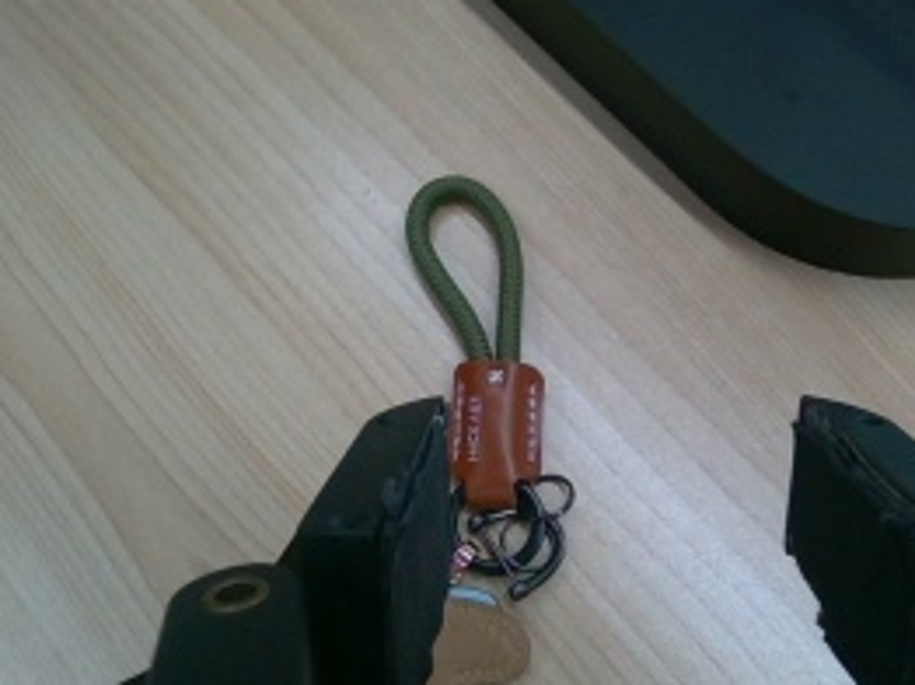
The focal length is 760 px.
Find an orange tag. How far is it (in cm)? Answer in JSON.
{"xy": [501, 386], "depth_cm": 20.8}
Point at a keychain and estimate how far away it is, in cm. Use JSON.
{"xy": [515, 498], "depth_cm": 20.5}
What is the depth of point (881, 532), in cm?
7.8
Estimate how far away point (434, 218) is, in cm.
23.7
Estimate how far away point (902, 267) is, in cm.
22.9
